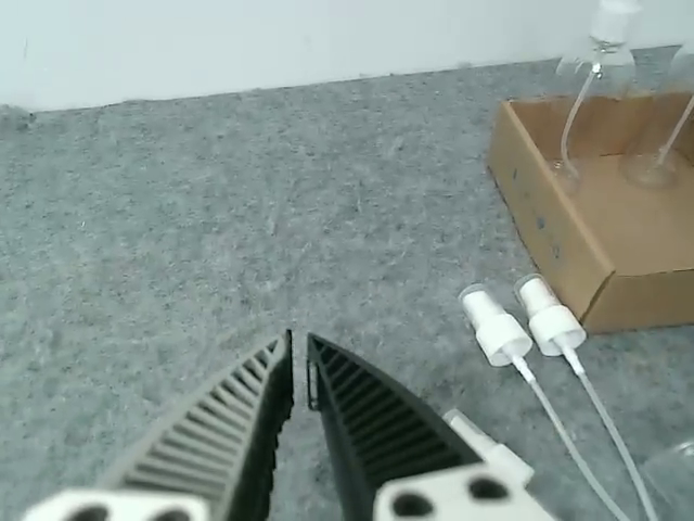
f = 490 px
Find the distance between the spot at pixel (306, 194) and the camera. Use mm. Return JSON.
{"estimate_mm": 351}

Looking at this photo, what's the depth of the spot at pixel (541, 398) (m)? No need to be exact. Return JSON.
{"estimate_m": 0.25}

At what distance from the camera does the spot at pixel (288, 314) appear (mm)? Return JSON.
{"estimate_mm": 290}

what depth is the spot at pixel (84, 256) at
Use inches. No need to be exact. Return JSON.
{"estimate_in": 13}

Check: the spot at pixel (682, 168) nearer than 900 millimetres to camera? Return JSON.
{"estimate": true}

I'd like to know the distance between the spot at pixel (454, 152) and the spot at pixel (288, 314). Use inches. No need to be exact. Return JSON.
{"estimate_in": 8}

